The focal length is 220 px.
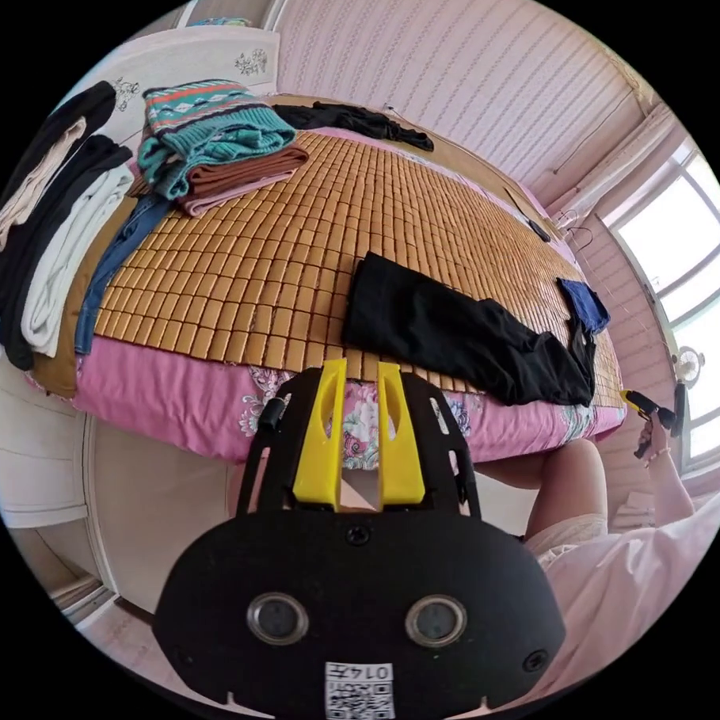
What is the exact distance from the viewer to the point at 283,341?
31.6cm

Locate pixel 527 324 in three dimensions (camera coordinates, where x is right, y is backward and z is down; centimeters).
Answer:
(49.0, -53.9, -10.5)

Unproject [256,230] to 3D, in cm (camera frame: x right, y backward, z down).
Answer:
(-20.9, -37.5, -25.7)

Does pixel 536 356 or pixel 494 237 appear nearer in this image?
pixel 536 356

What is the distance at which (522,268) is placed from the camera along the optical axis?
66.4 centimetres

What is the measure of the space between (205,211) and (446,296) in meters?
0.56

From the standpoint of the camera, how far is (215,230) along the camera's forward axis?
35.2 cm

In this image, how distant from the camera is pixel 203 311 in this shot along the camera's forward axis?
0.30m

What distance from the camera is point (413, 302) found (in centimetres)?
39.1

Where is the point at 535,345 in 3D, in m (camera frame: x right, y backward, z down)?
(0.448, -0.464, -0.037)

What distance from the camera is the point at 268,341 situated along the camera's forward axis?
12.21 inches

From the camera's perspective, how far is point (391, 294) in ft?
1.27

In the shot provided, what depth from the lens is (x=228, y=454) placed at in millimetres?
275

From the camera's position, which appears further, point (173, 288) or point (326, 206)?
point (326, 206)

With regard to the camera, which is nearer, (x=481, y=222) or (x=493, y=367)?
(x=493, y=367)

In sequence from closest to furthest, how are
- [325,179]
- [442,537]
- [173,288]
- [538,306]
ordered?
[442,537], [173,288], [325,179], [538,306]

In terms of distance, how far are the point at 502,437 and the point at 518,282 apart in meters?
0.54

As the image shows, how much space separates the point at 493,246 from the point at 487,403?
58.4 cm

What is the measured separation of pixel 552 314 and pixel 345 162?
90.9cm

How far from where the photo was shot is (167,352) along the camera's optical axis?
10.52 inches

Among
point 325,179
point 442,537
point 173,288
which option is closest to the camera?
point 442,537

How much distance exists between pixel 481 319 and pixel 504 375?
0.12 meters

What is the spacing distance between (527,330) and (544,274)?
53.5cm
